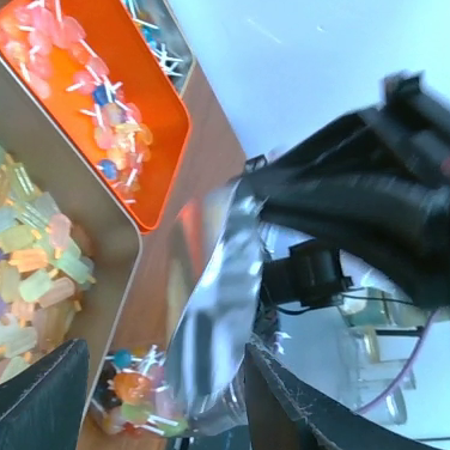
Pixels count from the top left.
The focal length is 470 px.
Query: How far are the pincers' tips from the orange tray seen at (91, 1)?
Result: ~15.3 in
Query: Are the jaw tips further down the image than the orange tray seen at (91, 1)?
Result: yes
